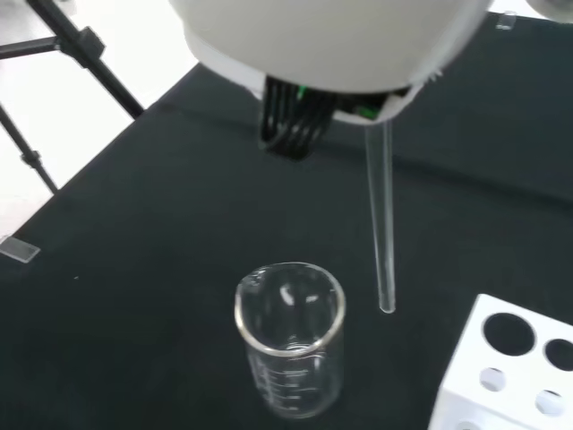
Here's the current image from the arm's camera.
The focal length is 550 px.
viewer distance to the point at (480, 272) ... 469 mm.
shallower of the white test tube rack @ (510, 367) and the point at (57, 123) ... The white test tube rack @ (510, 367).
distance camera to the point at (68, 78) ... 1484 mm.
